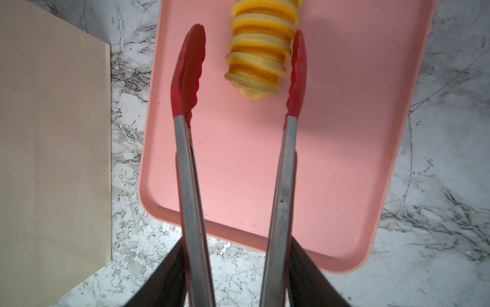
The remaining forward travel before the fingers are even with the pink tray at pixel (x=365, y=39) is 13.7 cm.
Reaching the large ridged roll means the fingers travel 2.3 cm right, 10.9 cm up and 10.0 cm forward.
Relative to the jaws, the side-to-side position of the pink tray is 13.1 cm right.
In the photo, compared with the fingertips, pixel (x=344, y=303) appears lower.
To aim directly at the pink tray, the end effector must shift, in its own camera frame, up.
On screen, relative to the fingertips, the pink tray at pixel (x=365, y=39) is higher.
